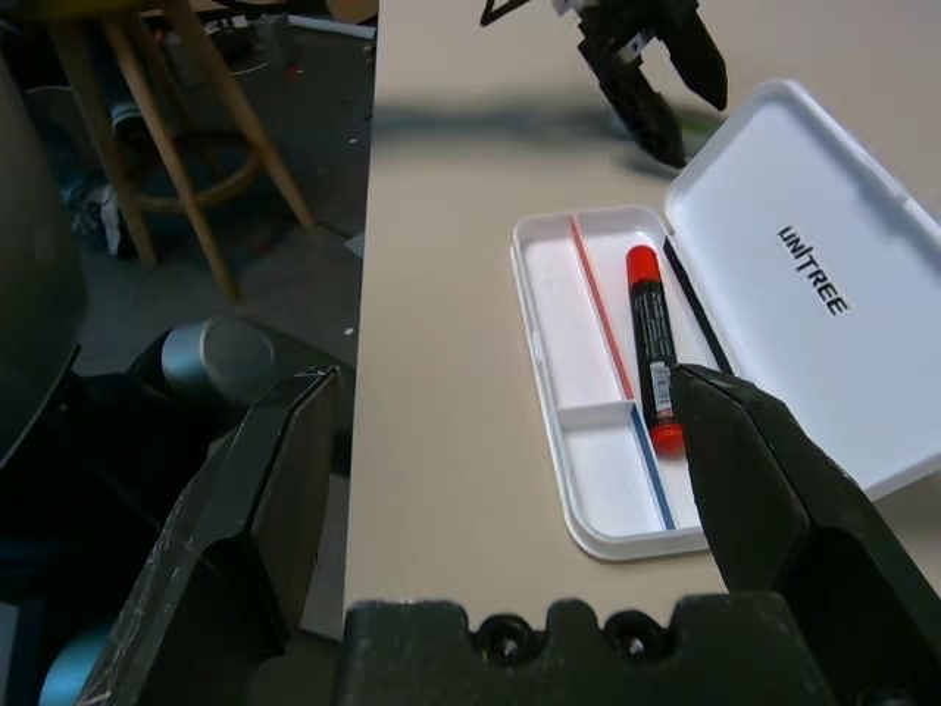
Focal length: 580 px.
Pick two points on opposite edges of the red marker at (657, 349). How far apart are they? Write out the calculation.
Real size ≈ 1.6 cm
Opposite edges: (637, 352), (673, 348)
Apparent size = √((673 − 637)² + (352 − 348)²) = 36 px
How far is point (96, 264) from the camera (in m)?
1.599
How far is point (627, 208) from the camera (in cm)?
33.6
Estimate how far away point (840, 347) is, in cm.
22.6
